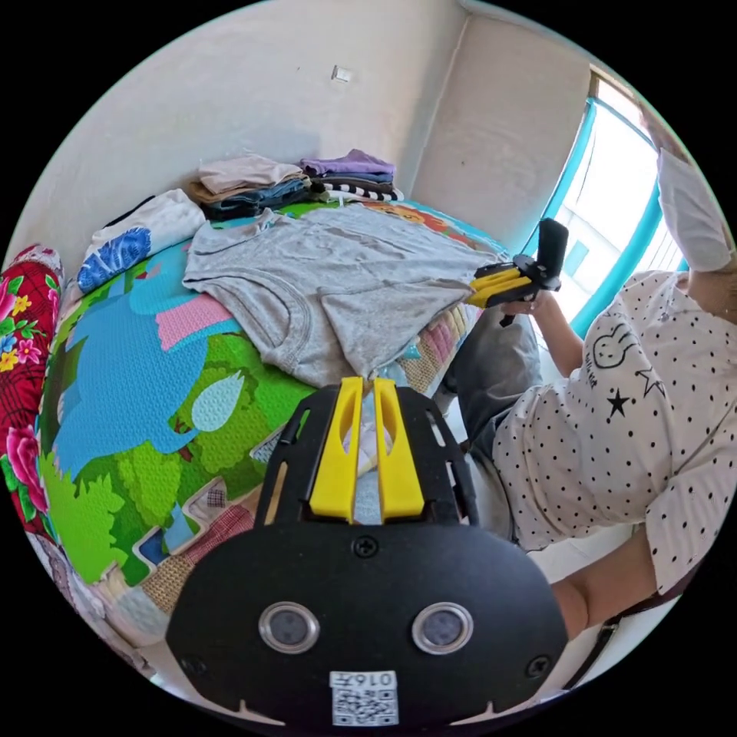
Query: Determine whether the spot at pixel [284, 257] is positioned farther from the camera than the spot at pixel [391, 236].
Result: nope
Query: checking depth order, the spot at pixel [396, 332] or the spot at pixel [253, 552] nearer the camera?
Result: Between the spot at pixel [396, 332] and the spot at pixel [253, 552], the lens is nearest to the spot at pixel [253, 552].
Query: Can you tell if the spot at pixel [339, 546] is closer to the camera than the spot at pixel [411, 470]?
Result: yep
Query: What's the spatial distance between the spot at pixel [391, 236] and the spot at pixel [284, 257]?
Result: The actual distance between the spot at pixel [391, 236] and the spot at pixel [284, 257] is close to 29.3cm.
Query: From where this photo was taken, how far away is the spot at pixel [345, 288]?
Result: The picture puts the spot at pixel [345, 288] at a depth of 31.6cm.
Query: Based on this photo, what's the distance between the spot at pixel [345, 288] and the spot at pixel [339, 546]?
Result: The straight-line distance between the spot at pixel [345, 288] and the spot at pixel [339, 546] is 32.5cm.
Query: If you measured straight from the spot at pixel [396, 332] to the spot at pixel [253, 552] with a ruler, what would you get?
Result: From the spot at pixel [396, 332] to the spot at pixel [253, 552] it is 26.1cm.
